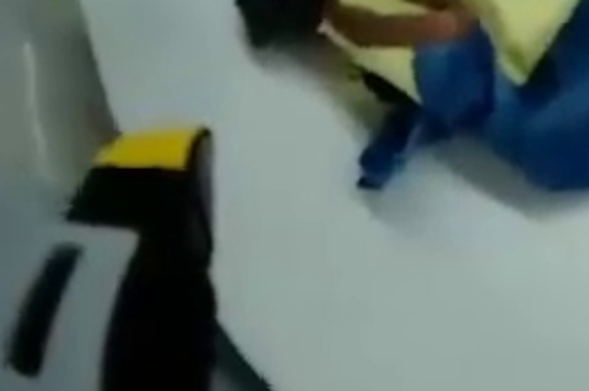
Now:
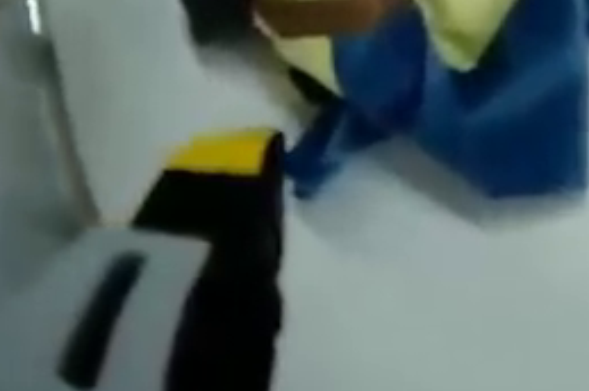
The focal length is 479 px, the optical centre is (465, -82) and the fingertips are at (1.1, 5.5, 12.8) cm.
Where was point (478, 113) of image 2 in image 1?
[535, 121]
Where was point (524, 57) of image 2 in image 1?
[571, 76]
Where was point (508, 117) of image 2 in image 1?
[561, 125]
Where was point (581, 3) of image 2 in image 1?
out of view
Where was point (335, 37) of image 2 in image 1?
[415, 50]
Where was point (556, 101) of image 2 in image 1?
out of view
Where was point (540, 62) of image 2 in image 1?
[585, 80]
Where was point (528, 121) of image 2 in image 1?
[577, 129]
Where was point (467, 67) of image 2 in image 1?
[521, 81]
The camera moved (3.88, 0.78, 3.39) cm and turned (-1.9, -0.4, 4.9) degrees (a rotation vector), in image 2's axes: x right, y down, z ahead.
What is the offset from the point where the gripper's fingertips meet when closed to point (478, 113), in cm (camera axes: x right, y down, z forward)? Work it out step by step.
Match in image 1: (535, 121)
Lens distortion: too large to triangulate
Depth by eye ~ 17.8 cm
Right of the camera ~ 0.5 cm
Down from the camera ~ 7.7 cm
Offset = (right, down, depth) - fingertips = (0.5, 7.7, 17.8) - (1.1, 5.5, 12.8) = (-0.6, 2.2, 5.0) cm
Would closing now pinch that exact spot? no
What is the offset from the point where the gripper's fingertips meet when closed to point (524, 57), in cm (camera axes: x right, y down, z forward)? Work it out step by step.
Match in image 1: (571, 76)
Lens distortion: too large to triangulate
Depth by eye ~ 19.9 cm
Right of the camera ~ 2.5 cm
Down from the camera ~ 6.0 cm
Offset = (right, down, depth) - fingertips = (2.5, 6.0, 19.9) - (1.1, 5.5, 12.8) = (1.4, 0.5, 7.1) cm
Would closing now pinch that exact spot? no
